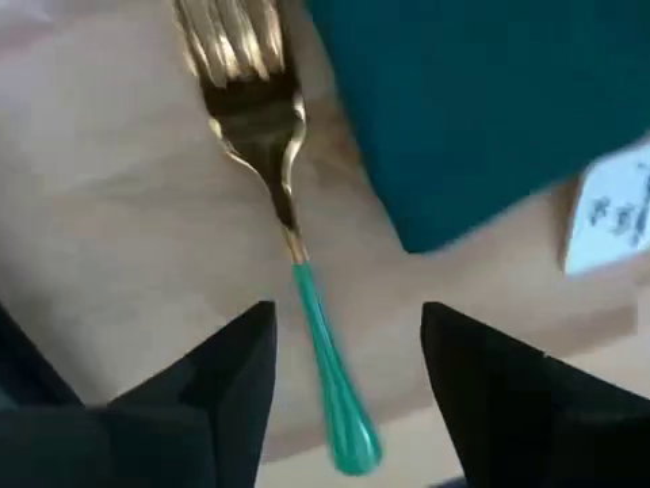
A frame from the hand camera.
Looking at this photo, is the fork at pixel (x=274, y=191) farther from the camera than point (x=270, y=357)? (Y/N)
Y

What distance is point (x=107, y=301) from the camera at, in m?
0.152 meters

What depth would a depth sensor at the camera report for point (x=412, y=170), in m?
0.135 meters

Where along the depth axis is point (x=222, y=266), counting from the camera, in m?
0.153 meters

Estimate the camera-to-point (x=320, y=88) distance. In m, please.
0.130 meters

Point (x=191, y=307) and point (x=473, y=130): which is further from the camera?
point (x=191, y=307)

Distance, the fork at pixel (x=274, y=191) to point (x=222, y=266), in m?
0.036 meters

